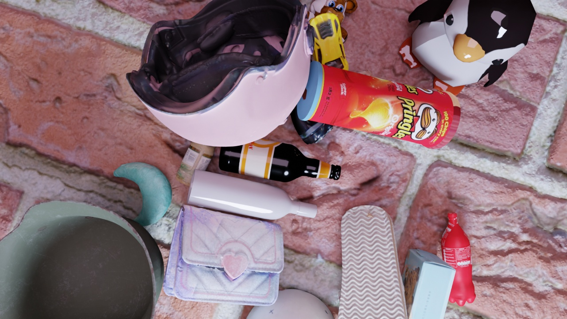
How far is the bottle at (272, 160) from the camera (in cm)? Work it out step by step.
Edges: (219, 152), (340, 172)
True span across the view ≈ 18.7 cm
Span in the image = √((340 - 219)² + (172 - 152)²) = 123 px
Focal length ≈ 410 px
Distance = focal length · true span / span in the image = 410 · 18.7 / 123 = 62.3 cm
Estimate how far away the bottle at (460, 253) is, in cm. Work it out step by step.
Edges: (452, 212), (462, 306)
True span across the view ≈ 14.5 cm
Span in the image = √((462 - 452)² + (306 - 212)²) = 95 px
Distance = focal length · true span / span in the image = 410 · 14.5 / 95 = 62.6 cm
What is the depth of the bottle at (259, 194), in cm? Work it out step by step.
Edges: (189, 186), (317, 212)
True span across the view ≈ 19.7 cm
Span in the image = √((317 - 189)² + (212 - 186)²) = 131 px
Distance = focal length · true span / span in the image = 410 · 19.7 / 131 = 61.7 cm
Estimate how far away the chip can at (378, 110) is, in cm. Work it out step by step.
Edges: (304, 90), (458, 125)
True span across the view ≈ 22.3 cm
Span in the image = √((458 - 304)² + (125 - 90)²) = 158 px
Distance = focal length · true span / span in the image = 410 · 22.3 / 158 = 57.9 cm
